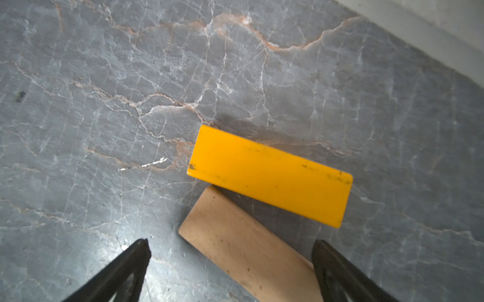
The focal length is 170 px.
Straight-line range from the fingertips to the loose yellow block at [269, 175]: 4 centimeters.
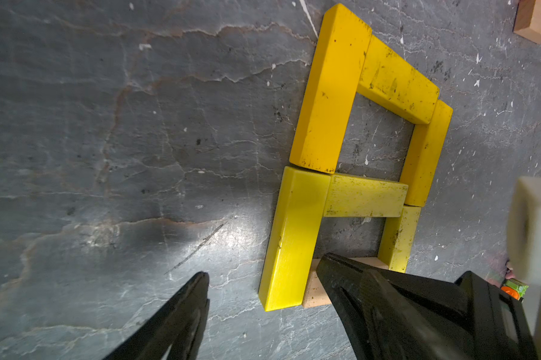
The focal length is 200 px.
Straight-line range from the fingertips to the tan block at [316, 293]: 7 centimeters.
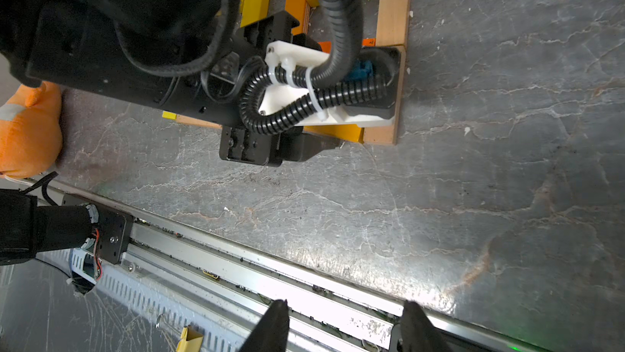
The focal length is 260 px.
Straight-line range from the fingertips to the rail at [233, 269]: 27 centimeters.
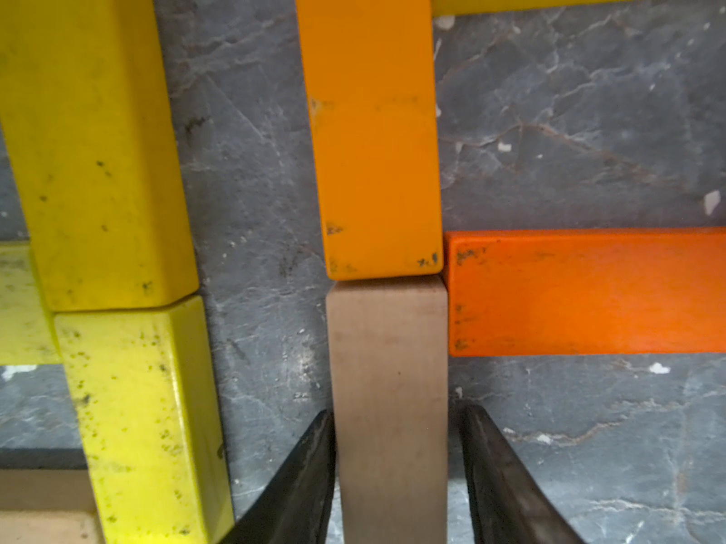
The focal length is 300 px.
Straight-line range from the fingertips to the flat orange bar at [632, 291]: 7 centimeters.
